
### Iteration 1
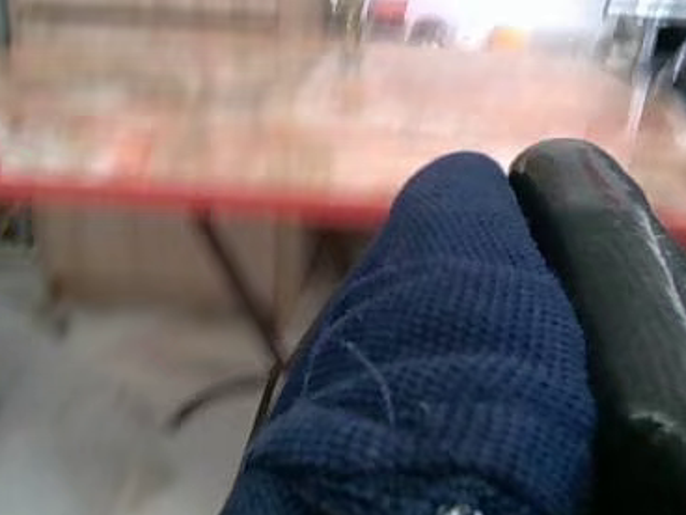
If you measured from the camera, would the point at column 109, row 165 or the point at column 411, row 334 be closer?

the point at column 411, row 334

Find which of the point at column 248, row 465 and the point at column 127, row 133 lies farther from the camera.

the point at column 127, row 133


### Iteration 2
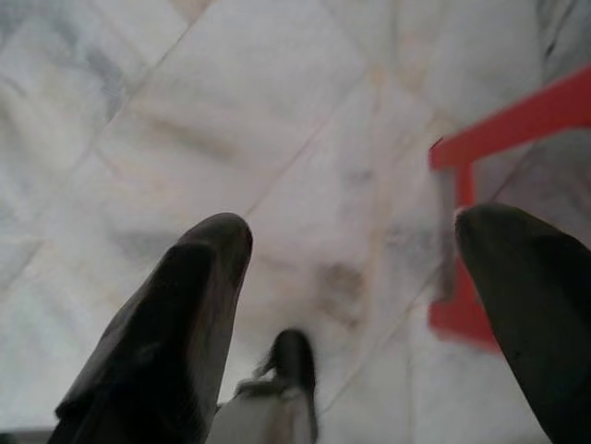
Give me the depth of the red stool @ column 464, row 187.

around 21.1in

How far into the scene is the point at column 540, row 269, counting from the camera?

around 2.7in

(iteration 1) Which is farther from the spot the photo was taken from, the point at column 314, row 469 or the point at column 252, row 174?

the point at column 252, row 174

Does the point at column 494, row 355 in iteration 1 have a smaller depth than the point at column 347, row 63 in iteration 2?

yes


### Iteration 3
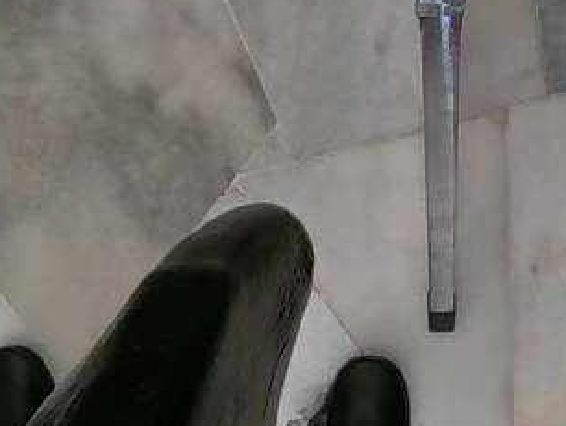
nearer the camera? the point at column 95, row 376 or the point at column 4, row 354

the point at column 95, row 376

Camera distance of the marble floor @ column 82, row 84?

around 27.7in

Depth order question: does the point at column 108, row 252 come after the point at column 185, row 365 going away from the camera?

yes

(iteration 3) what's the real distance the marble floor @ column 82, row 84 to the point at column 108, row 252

around 6.0in

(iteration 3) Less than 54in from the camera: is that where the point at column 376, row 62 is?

yes

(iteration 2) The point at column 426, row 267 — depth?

around 24.6in

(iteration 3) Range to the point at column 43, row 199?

around 27.7in

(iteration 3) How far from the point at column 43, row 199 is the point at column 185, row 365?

around 26.4in

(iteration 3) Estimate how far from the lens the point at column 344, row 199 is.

around 25.7in

